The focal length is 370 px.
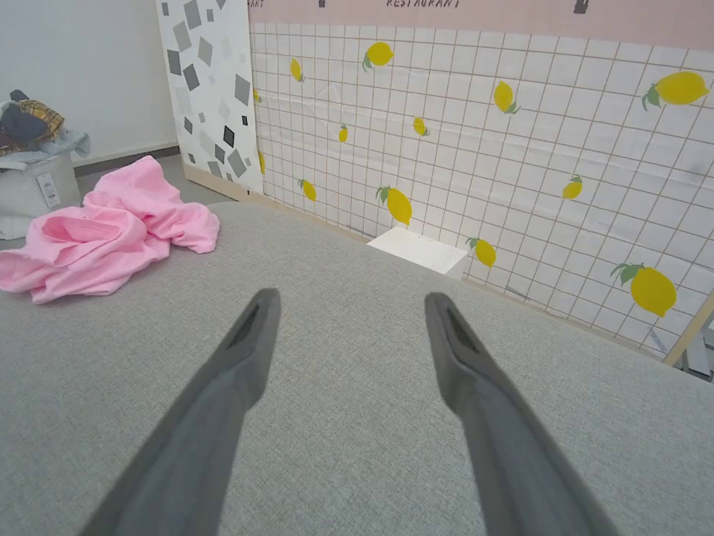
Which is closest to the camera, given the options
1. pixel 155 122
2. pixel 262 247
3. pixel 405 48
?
pixel 262 247

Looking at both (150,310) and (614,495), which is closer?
(614,495)

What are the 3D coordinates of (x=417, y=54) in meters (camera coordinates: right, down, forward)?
(0.135, -0.470, 0.812)

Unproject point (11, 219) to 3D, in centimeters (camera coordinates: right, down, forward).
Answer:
(-113.1, -15.7, 112.5)

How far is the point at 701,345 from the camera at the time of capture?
745mm

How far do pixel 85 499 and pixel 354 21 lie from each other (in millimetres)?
988

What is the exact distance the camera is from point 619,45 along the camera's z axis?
612mm

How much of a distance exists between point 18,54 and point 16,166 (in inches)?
24.04

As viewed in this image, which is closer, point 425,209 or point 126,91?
point 425,209

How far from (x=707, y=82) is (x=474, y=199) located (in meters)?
0.424

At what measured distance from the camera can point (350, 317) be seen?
351 millimetres

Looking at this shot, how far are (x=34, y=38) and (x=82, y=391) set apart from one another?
5.719 ft

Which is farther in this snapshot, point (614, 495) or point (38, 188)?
point (38, 188)

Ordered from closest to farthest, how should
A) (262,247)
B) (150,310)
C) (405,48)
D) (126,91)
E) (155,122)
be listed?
1. (150,310)
2. (262,247)
3. (405,48)
4. (126,91)
5. (155,122)

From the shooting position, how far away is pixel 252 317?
9.9 cm

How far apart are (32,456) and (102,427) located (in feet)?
0.143

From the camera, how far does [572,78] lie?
669mm

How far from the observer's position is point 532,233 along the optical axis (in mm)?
821

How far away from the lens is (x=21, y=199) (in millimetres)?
1094

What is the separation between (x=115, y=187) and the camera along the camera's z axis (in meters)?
0.406

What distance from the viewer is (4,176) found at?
3.409 ft

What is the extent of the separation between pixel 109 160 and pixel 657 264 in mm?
2051

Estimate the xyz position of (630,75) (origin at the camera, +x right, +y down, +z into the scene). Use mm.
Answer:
(458, -322, 619)
